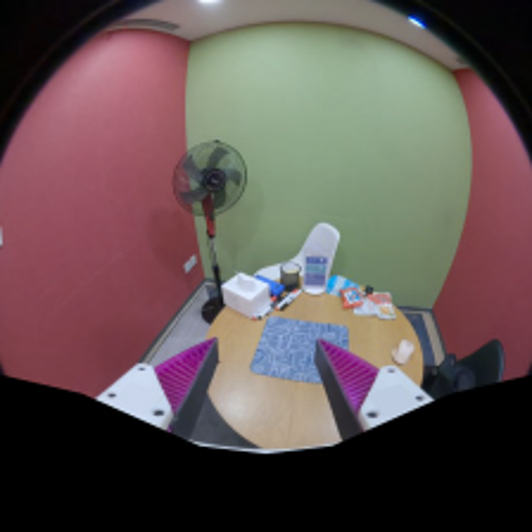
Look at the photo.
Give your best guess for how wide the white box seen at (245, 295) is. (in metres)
0.183 metres
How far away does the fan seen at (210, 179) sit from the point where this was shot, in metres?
1.030 metres
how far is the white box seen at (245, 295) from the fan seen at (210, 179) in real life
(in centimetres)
68.5 centimetres
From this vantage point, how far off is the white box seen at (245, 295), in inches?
28.9 inches
